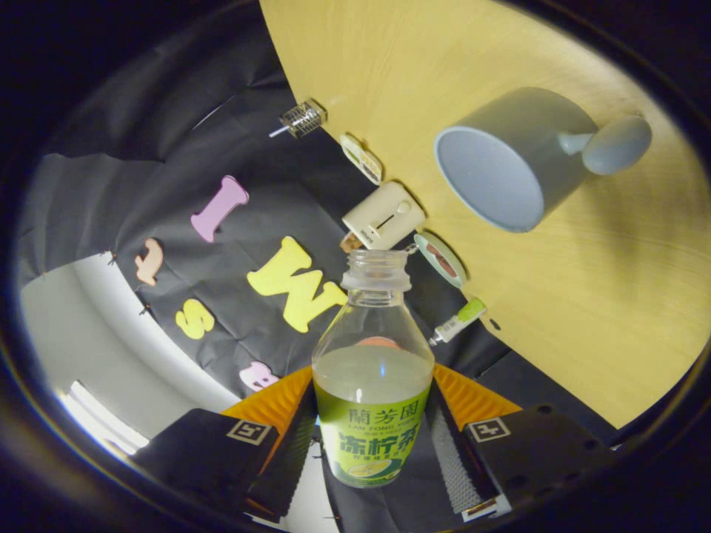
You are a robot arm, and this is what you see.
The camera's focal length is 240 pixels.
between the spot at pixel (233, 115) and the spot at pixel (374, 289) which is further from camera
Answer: The spot at pixel (233, 115)
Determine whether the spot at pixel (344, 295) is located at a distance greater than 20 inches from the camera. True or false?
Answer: True
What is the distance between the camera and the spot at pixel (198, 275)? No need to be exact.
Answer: 36 inches
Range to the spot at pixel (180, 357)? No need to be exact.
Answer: 44 inches
